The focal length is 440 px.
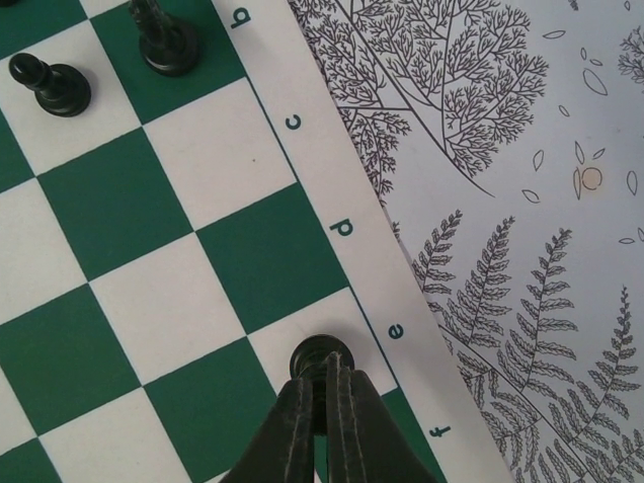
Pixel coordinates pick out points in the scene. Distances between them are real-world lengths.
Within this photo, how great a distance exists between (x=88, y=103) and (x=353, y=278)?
100 mm

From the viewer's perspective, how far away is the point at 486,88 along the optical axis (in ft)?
0.469

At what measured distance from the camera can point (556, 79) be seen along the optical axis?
0.144 metres

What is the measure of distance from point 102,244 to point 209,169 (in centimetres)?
4.1

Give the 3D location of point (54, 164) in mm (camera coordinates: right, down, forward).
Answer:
(-84, -24, 135)

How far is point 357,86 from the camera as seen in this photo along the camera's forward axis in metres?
0.141

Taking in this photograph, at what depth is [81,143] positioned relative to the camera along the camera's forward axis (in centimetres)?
13.5

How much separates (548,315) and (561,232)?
1.11 inches

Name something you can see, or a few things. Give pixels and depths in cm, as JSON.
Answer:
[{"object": "board", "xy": [141, 302], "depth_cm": 13.7}]

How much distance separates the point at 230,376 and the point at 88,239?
0.062 metres

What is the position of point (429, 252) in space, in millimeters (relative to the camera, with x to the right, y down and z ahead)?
(35, 4, 143)

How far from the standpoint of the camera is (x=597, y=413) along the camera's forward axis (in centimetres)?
14.6

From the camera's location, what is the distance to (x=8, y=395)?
0.443 feet

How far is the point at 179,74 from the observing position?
0.443 feet

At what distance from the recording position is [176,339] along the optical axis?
0.451 feet
